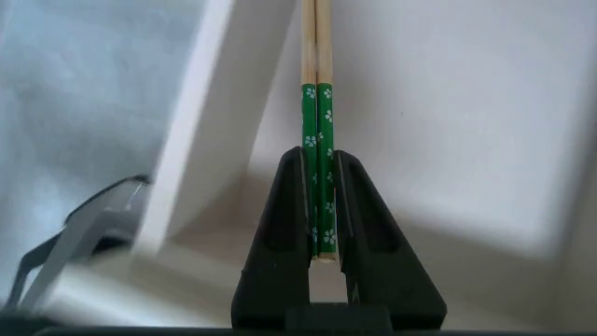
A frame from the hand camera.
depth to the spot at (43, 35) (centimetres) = 78.7
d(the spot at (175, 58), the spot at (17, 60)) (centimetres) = 46.3
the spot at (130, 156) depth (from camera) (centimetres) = 75.6
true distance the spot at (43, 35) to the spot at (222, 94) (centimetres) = 84.8
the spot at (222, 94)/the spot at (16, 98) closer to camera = spot at (222, 94)
